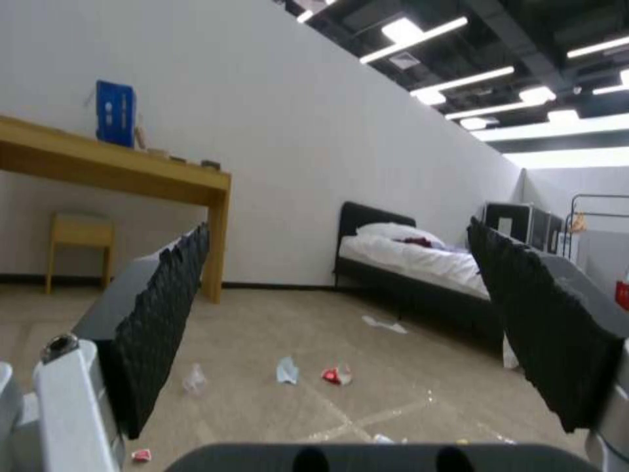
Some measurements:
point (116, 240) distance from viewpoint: 2470 millimeters
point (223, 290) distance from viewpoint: 2940 millimeters
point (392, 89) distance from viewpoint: 4157 millimeters
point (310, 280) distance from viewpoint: 3586 millimeters
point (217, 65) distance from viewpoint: 2823 millimeters
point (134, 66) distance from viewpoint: 2435 millimeters
